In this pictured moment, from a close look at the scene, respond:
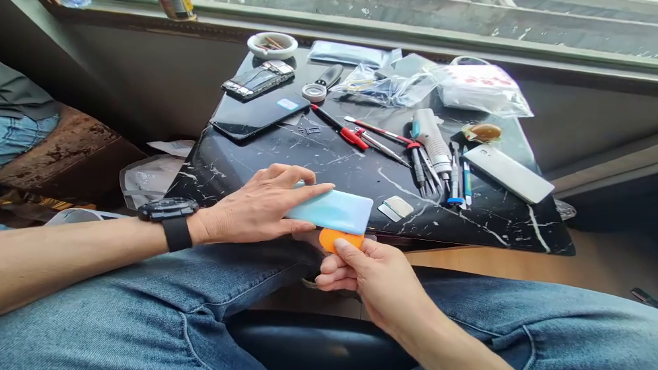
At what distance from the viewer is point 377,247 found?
0.234m

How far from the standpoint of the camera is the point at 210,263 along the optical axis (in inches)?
9.66

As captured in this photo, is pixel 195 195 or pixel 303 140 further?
pixel 303 140

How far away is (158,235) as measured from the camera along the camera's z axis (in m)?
0.160

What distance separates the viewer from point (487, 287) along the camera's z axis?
1.026 ft

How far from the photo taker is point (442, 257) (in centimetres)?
90.7

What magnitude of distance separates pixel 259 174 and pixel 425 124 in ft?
0.963

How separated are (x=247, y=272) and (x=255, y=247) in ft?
0.207

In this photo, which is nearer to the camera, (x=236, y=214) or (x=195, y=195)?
(x=236, y=214)

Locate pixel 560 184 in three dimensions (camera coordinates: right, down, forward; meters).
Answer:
(0.797, 0.002, 0.801)

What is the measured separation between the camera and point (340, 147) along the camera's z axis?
349mm

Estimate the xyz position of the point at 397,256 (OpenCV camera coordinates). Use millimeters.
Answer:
(72, 101, 220)

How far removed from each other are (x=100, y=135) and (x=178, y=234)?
2.344 ft

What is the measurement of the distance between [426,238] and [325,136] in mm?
256

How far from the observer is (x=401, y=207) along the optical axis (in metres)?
0.297

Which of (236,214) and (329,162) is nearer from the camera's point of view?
(236,214)

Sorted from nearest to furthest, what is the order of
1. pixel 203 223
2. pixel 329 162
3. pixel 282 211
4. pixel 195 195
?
pixel 203 223 → pixel 282 211 → pixel 195 195 → pixel 329 162

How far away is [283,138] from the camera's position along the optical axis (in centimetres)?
34.4

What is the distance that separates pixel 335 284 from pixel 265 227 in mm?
115

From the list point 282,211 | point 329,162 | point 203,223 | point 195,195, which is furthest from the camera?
point 329,162

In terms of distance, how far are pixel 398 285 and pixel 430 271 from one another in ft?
0.780

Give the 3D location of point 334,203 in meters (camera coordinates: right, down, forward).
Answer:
(0.006, 0.032, 0.278)

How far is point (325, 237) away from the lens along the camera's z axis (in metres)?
0.251
